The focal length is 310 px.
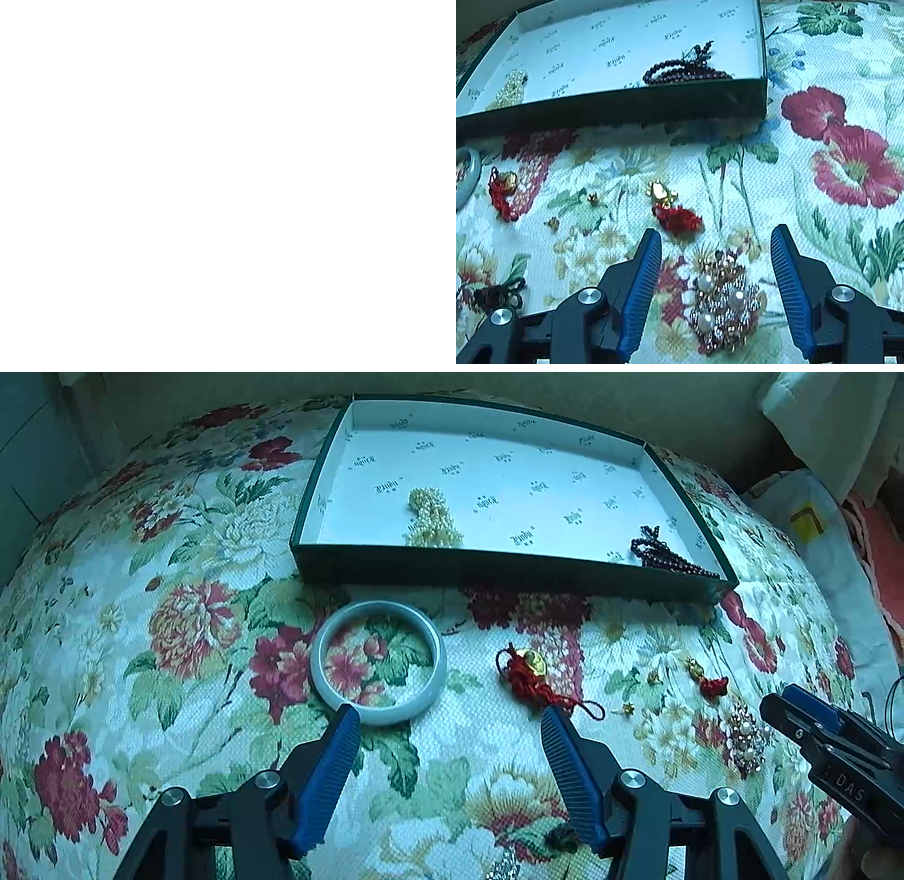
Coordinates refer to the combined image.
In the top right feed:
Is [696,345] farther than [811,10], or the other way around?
[811,10]

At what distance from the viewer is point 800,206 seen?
16.7cm

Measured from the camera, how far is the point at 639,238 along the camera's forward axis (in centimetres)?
18.0

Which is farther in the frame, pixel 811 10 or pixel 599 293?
pixel 811 10

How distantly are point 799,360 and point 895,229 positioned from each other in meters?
0.090

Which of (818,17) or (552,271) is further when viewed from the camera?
(818,17)

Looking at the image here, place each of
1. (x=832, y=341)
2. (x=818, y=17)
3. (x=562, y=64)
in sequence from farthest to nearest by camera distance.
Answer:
(x=562, y=64) > (x=818, y=17) > (x=832, y=341)

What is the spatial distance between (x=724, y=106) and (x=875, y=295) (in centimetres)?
14.9

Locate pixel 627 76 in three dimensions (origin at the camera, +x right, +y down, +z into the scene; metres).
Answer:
(-0.047, -0.090, 0.255)

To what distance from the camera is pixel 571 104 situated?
0.690 feet

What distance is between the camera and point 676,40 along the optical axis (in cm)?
26.8

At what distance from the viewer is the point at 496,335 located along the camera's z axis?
0.064 meters

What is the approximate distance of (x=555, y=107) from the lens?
215 millimetres

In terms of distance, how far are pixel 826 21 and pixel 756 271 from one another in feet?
0.795

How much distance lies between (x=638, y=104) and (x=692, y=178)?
0.206 ft

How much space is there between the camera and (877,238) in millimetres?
145

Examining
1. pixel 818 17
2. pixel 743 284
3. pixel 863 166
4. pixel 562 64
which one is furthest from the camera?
pixel 562 64

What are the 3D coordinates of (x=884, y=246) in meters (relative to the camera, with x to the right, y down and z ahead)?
(0.111, 0.038, 0.142)

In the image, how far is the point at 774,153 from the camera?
0.188m

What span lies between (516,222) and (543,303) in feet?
0.221

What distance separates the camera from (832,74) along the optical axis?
20.9 centimetres

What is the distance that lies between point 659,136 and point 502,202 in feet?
0.429

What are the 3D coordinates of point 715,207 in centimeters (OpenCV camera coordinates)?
(2.1, 1.5, 17.9)
